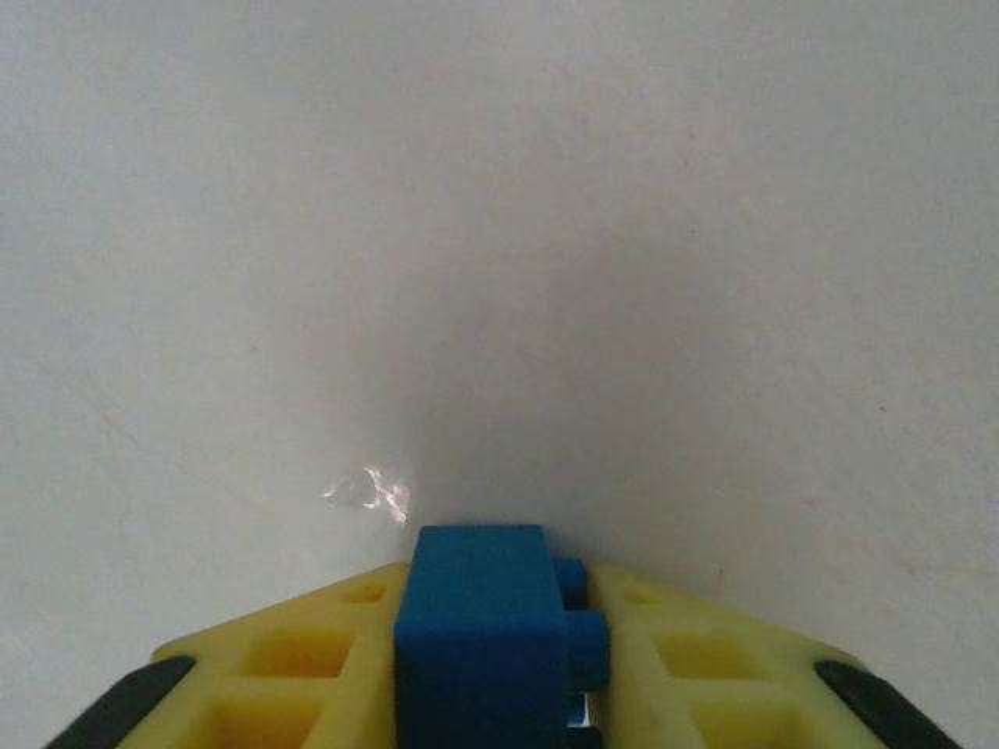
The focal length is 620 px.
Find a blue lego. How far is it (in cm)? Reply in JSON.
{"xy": [494, 656], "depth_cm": 6.9}
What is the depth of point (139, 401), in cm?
11.0
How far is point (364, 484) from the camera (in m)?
0.103
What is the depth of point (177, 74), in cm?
10.1
